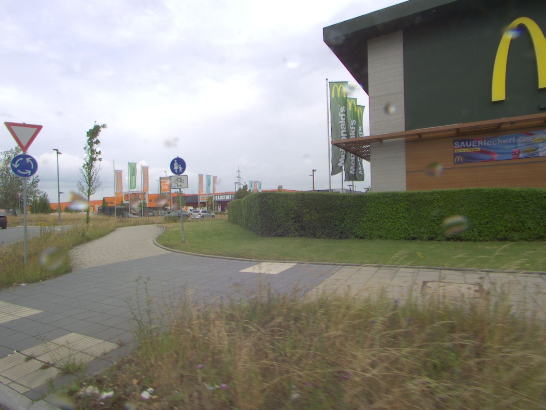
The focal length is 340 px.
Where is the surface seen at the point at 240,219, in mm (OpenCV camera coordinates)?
(-1948, 872, 20034)

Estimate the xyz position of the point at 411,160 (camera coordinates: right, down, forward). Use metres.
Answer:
(6.31, -1.94, 15.81)

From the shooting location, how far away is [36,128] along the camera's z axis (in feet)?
28.0

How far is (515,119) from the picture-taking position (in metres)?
13.3

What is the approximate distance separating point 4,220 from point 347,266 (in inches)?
1061

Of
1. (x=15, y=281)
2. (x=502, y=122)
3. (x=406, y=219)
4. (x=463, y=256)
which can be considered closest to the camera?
(x=15, y=281)

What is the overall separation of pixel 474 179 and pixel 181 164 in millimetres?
12080

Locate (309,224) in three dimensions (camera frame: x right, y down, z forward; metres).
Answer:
(1.27, 0.69, 12.08)

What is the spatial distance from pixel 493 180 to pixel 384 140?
462 cm

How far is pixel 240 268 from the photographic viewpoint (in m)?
7.38

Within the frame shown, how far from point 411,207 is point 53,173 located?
33.3 feet

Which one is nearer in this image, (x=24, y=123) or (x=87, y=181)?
(x=24, y=123)

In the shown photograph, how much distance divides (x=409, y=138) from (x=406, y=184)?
2.03 metres

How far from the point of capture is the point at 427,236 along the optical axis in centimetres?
1002

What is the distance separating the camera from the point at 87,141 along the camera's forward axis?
61.0 feet

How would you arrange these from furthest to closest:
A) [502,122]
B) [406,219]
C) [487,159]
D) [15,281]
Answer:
[487,159] → [502,122] → [406,219] → [15,281]

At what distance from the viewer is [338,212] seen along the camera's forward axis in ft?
37.3

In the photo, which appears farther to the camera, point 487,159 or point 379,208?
point 487,159

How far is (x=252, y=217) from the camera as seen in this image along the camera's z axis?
50.1 ft

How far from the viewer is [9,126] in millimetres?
8219

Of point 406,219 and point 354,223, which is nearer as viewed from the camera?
point 406,219

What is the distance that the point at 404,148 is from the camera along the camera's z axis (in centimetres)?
1593

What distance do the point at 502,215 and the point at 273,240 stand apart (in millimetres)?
6613
